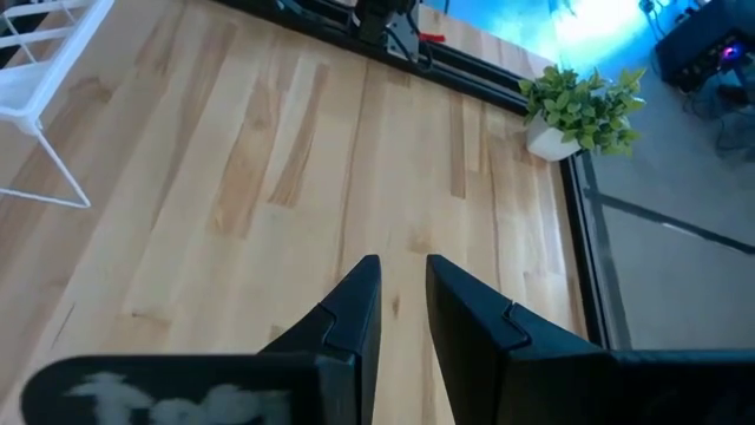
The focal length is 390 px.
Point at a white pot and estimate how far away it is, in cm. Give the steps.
Position in the image: (546, 146)
Endpoints: (528, 128), (567, 156)
Apparent size = √((567 - 528)² + (156 - 128)²) = 48 px
Physical size ≈ 7.5 cm
Depth = focal length × physical size / apparent size = 390 × 7.5 / 48 = 60.9 cm
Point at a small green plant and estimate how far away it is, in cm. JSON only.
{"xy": [583, 106], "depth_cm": 51.5}
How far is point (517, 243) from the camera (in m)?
0.528
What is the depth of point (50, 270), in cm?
32.6
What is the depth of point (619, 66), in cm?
276.2
